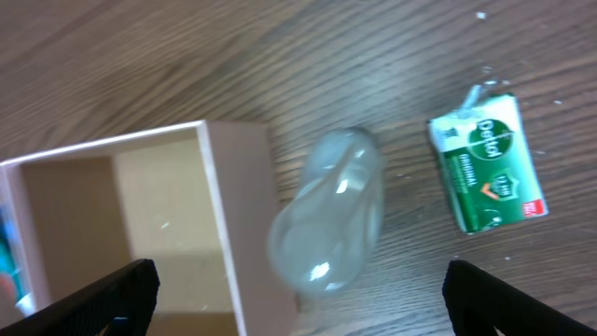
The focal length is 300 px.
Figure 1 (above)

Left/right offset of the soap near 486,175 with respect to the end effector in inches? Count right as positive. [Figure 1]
5.1
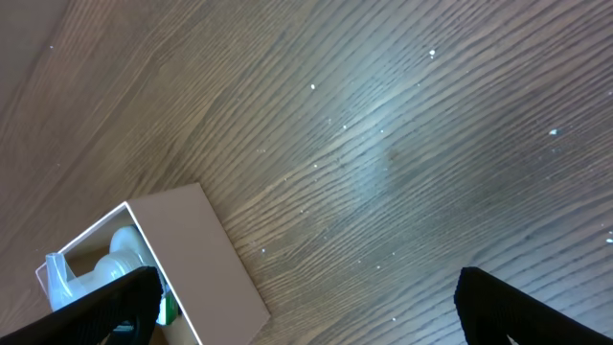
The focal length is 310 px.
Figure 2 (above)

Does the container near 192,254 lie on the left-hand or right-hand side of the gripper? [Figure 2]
left
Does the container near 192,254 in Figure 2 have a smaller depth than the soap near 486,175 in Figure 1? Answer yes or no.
No.
